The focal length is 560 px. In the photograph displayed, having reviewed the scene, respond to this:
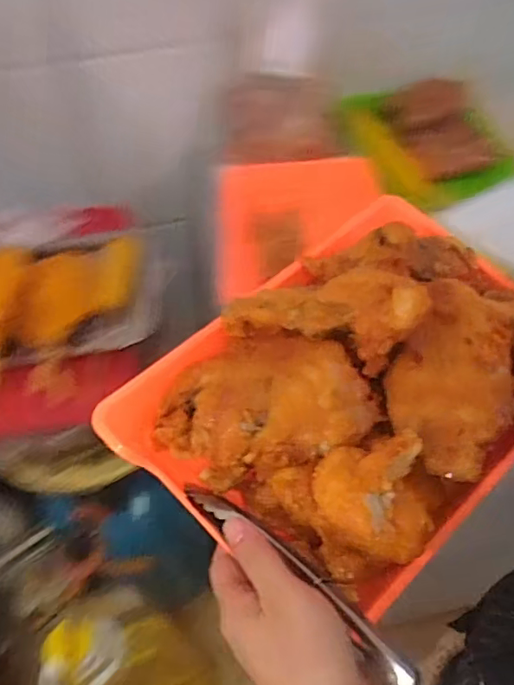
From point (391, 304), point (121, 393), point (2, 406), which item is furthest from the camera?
point (2, 406)

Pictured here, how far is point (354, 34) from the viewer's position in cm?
92.8

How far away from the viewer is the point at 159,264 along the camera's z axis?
0.759 meters

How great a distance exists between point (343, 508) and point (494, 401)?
11.1 cm

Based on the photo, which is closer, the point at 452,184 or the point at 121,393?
the point at 121,393

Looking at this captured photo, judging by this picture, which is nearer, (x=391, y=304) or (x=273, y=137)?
(x=391, y=304)

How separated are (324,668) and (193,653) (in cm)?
109.9

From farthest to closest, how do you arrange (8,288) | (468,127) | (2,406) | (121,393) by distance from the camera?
(468,127)
(8,288)
(2,406)
(121,393)

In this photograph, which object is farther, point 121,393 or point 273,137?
point 273,137

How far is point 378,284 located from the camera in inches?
13.00

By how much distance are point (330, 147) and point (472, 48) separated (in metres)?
0.365

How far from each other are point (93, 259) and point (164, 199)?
227mm

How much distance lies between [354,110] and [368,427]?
2.346 ft

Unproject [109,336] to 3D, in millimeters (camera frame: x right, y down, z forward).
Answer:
(-173, -6, 666)

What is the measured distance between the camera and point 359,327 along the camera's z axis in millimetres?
323

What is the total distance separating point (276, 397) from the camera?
12.98 inches

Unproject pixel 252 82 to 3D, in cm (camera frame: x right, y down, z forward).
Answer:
(-0.6, -37.5, 83.5)

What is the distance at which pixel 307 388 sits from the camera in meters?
0.329

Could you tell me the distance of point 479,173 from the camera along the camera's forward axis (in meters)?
0.807

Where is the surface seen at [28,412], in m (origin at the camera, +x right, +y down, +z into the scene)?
(-0.235, 0.073, 0.581)

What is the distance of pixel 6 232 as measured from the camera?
767 millimetres

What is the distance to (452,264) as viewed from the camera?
40.4 cm

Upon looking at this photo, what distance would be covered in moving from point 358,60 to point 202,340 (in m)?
0.790
